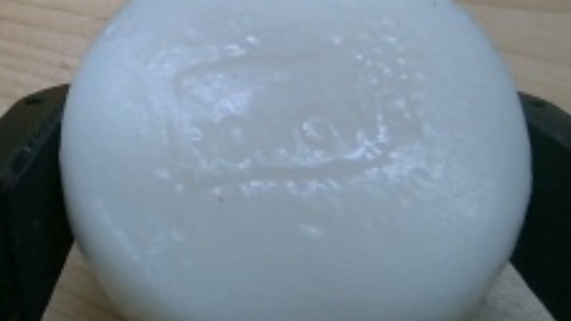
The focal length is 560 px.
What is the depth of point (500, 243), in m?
0.069
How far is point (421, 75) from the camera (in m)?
0.075
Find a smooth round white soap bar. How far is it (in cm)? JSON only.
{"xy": [296, 169], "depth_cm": 6.9}
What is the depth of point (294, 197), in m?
0.068
